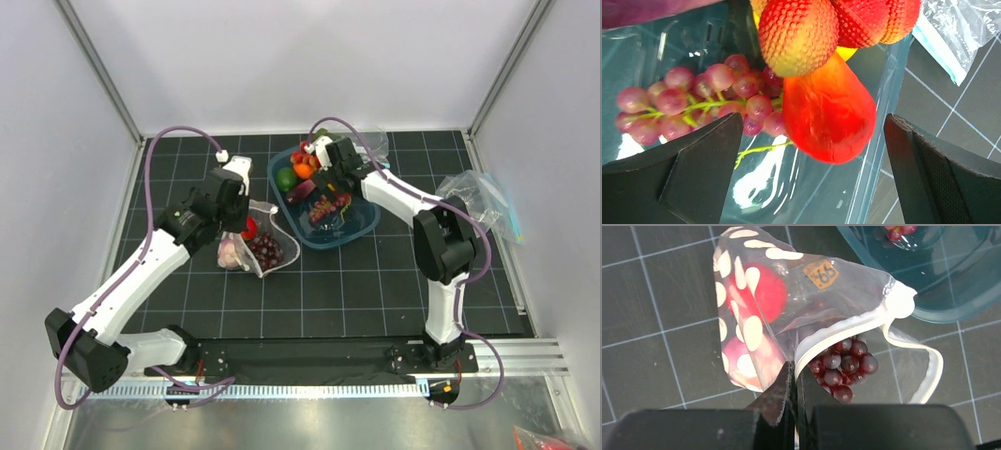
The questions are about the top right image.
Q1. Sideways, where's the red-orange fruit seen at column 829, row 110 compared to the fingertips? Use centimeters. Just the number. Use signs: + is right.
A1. 1.0

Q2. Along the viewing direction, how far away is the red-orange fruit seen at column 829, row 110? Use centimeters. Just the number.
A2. 14.5

